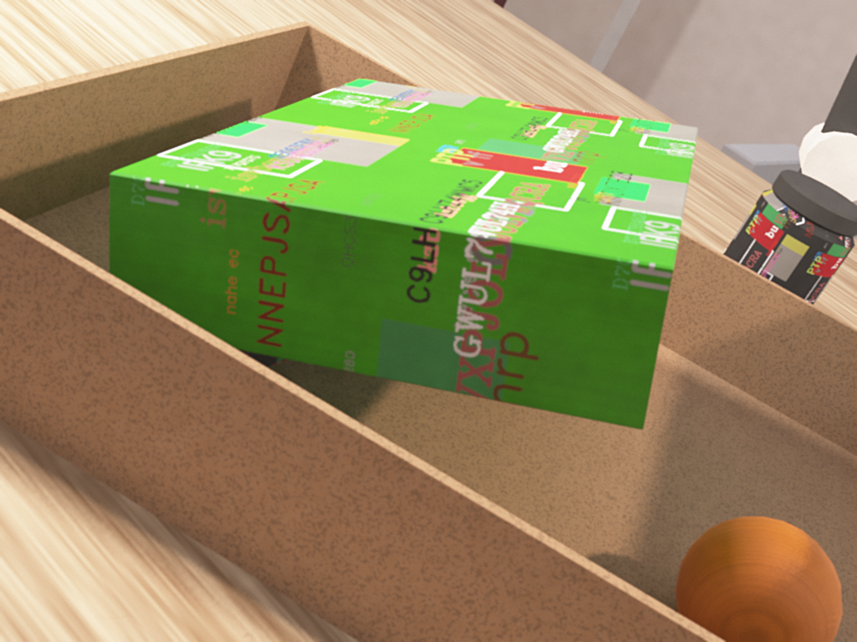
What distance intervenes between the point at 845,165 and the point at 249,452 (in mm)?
585

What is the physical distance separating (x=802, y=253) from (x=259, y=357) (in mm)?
415

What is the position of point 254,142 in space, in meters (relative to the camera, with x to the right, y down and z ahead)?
(-0.073, -0.075, 0.475)

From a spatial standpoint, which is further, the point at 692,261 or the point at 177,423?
the point at 692,261

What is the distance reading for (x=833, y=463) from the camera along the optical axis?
70.4 centimetres

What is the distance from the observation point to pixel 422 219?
38.7cm

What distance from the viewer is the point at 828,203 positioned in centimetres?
74.7

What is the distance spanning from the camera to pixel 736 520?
469mm

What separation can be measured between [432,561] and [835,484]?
388 mm

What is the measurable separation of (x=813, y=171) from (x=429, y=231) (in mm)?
531

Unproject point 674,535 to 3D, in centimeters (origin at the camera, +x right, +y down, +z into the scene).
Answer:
(12.0, 10.4, 54.8)

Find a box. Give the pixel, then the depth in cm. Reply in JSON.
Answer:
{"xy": [423, 242], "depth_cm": 38.2}

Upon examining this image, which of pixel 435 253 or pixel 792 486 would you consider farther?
pixel 792 486

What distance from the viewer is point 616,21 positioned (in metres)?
2.775

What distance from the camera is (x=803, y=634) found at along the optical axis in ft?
1.440

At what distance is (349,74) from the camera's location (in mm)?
747

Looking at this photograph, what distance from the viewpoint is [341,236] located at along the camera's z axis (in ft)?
1.275

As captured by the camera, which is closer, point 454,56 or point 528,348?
point 528,348
